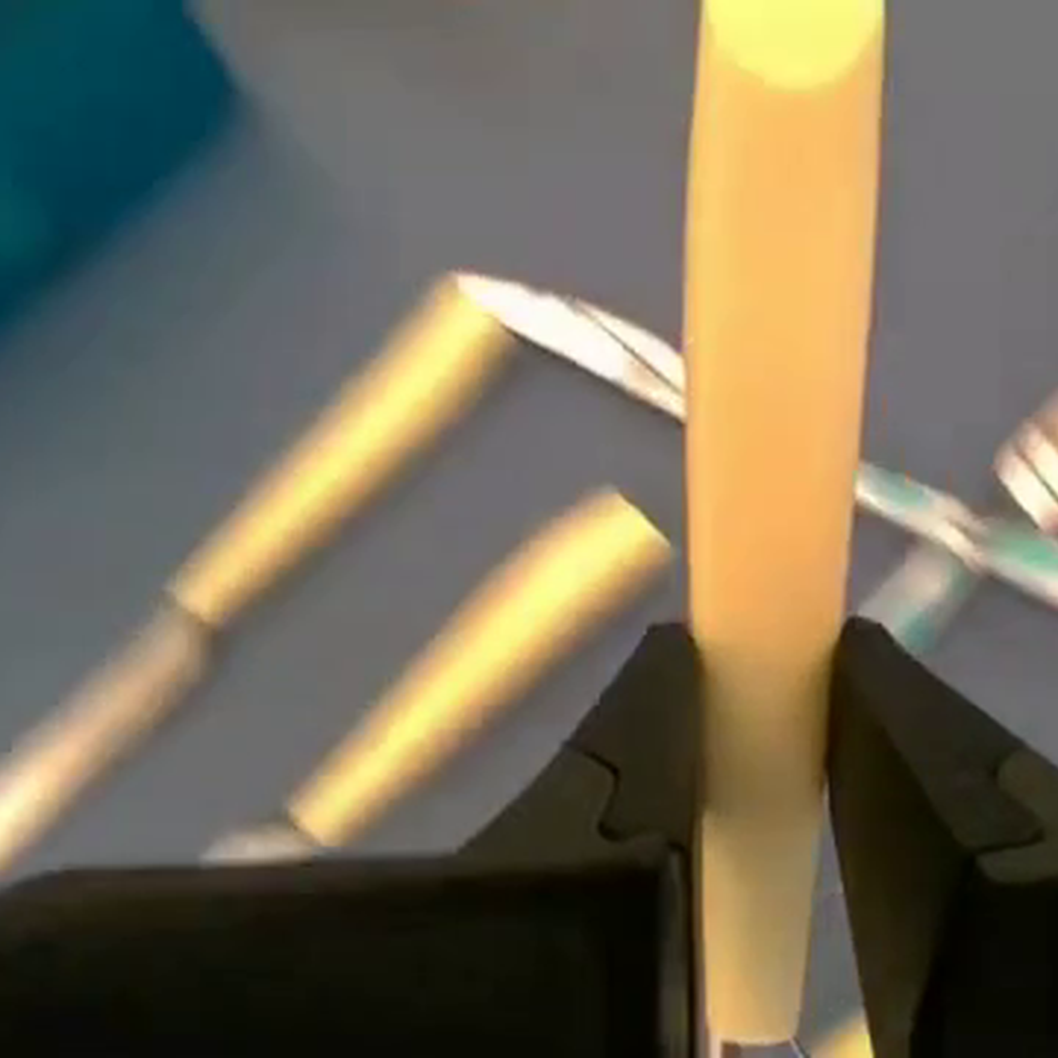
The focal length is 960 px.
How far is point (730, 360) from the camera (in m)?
0.10
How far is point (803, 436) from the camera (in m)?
0.10
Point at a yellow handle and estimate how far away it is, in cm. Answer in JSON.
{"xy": [574, 571], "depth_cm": 23.0}
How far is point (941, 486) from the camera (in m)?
0.23
